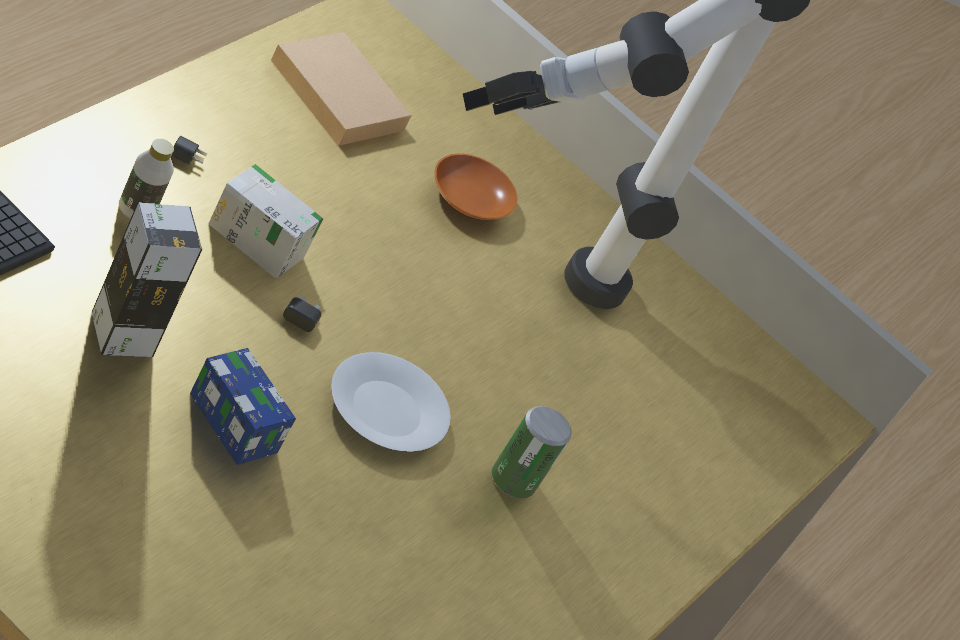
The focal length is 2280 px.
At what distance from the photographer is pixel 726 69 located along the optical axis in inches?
120.58

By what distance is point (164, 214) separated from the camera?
9.244ft

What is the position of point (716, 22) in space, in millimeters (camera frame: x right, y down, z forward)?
(307, -386, 2952)

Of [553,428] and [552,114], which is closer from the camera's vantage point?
[553,428]

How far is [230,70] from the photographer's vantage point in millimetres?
3389

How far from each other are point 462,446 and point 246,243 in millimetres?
411

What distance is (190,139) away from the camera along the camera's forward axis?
325.0 cm

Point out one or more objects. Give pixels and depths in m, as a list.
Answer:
- bottle (148, 177): 3.041 m

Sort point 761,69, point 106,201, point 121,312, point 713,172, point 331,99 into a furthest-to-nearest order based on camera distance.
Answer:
point 761,69
point 713,172
point 331,99
point 106,201
point 121,312

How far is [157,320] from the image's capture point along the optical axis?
2.884 m

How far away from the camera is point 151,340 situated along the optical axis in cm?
291.2

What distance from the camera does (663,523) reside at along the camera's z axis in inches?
122.40

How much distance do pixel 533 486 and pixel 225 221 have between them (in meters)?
0.562

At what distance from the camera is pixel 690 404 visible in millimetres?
3297

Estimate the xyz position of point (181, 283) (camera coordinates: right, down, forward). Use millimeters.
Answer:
(-373, -46, 2842)

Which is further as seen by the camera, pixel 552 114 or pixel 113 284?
pixel 552 114

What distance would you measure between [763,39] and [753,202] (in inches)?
77.65

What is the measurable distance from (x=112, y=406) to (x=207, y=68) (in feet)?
2.320
